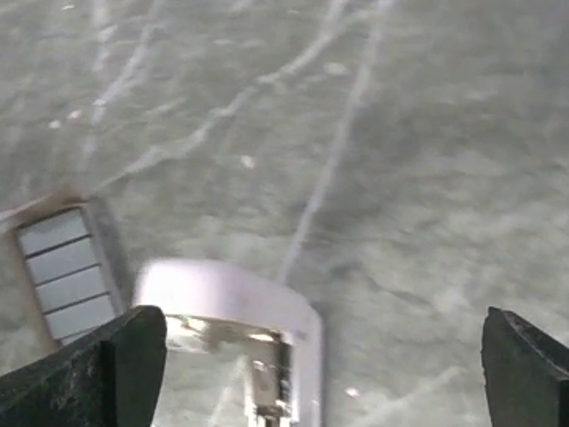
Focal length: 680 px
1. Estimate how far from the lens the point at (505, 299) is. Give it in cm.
26.9 centimetres
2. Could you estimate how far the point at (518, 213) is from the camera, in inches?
10.5 inches
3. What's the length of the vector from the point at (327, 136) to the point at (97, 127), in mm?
106 millimetres
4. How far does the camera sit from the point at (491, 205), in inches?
10.6 inches
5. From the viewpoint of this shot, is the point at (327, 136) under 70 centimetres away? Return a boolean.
True
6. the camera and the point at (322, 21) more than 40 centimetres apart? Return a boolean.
False
